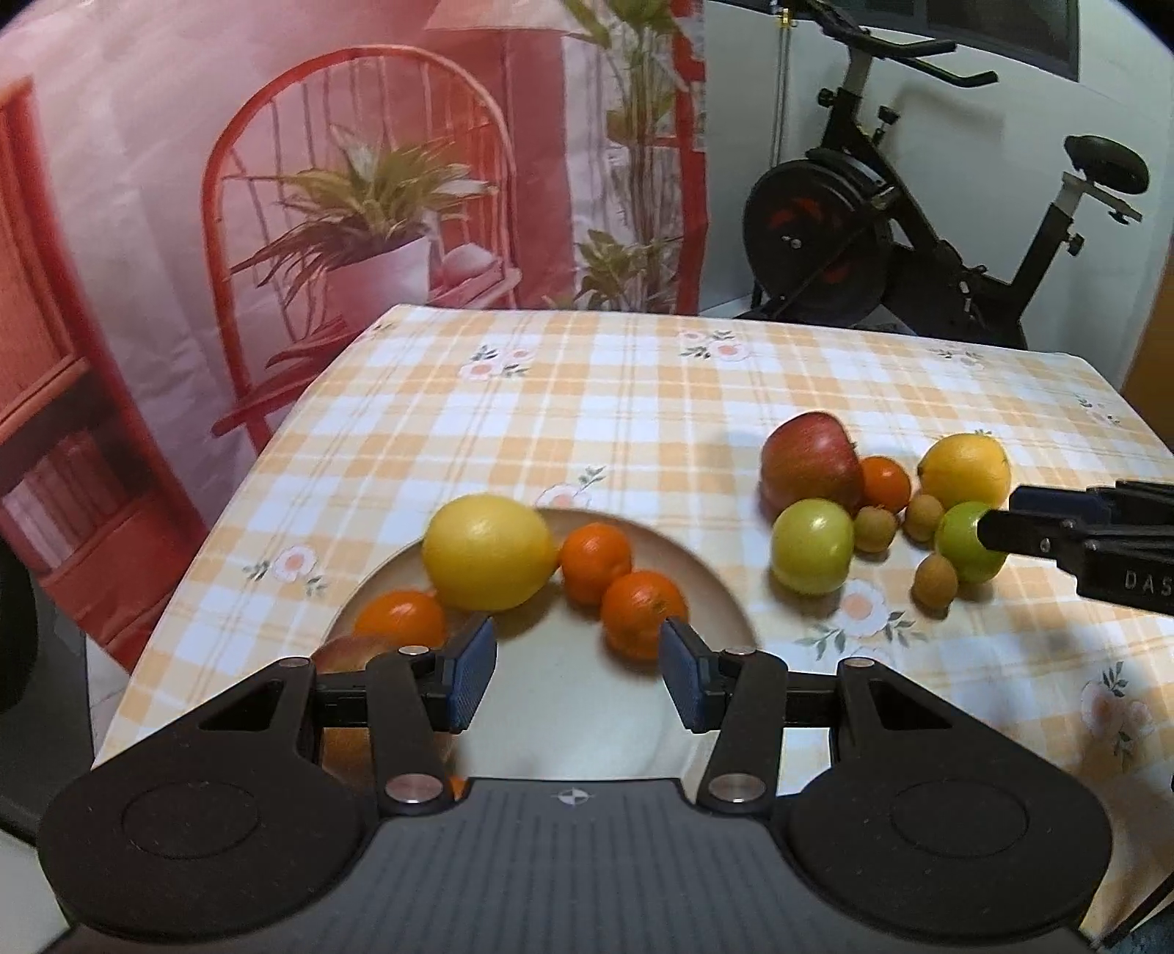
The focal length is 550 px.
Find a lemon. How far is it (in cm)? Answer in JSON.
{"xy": [489, 562], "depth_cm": 23.6}
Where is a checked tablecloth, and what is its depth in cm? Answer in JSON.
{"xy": [661, 412], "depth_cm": 38.8}
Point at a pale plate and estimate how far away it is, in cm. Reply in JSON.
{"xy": [580, 705], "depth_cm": 22.7}
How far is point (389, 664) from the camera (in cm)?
9.6
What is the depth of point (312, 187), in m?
0.453
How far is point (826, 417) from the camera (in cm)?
28.0
